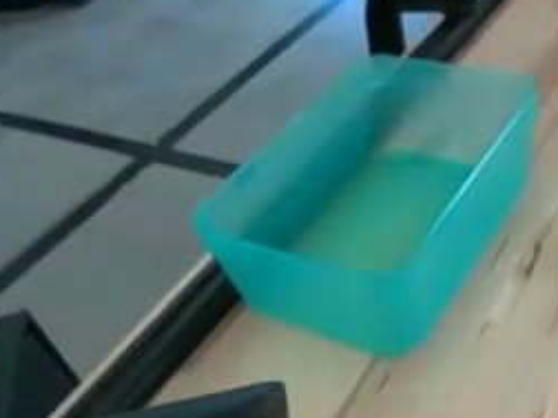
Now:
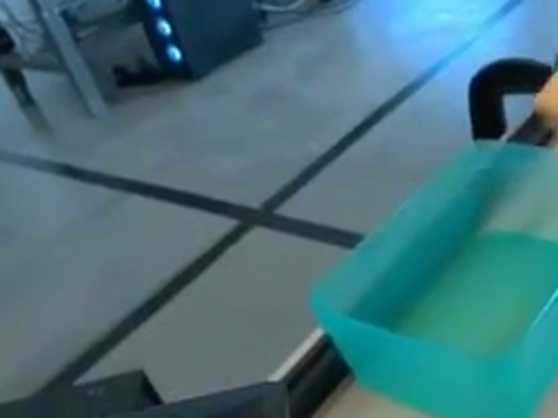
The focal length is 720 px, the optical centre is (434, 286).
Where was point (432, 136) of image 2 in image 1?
[337, 68]
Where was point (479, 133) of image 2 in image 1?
[375, 49]
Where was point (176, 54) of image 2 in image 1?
out of view
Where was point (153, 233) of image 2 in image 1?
[39, 170]
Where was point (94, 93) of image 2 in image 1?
out of view
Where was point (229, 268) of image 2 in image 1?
[124, 207]
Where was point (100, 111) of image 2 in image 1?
out of view
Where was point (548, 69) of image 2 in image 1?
out of view
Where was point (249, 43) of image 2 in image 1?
out of view
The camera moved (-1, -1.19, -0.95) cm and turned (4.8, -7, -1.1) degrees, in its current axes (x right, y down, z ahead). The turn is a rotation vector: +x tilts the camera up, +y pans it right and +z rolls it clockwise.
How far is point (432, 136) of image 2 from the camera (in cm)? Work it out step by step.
Match in image 1: (337, 68)
Lens distortion: small
Without the rotation = (337, 68) rotated by (-4.8, 7, 1.1) degrees = (430, 133)
Parallax in y = 133 - 136 = -3 px, too small to triangulate
Estimated depth ≈ 244.0 cm
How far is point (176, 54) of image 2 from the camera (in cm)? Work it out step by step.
Match in image 1: out of view, so can't triangulate
Estimated depth ≈ 317.5 cm
